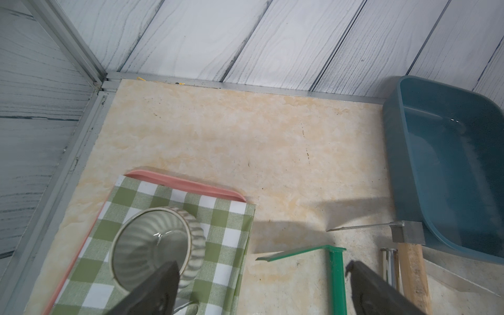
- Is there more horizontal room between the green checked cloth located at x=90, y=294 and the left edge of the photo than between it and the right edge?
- No
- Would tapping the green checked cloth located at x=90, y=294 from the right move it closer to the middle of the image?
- No
